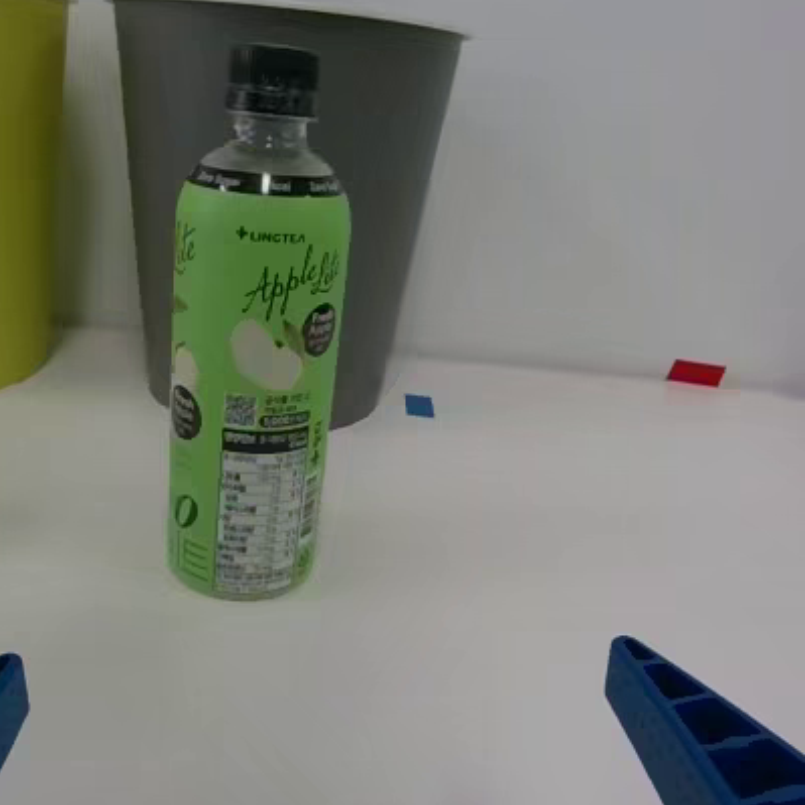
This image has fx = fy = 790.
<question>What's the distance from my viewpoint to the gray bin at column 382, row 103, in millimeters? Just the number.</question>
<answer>399</answer>
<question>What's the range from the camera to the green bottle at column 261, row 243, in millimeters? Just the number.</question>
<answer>260</answer>
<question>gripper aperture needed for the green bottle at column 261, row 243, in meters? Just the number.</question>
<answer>0.060</answer>
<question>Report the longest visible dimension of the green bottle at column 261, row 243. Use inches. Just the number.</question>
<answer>8.1</answer>
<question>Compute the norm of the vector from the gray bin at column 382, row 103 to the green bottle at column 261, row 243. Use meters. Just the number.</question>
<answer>0.182</answer>
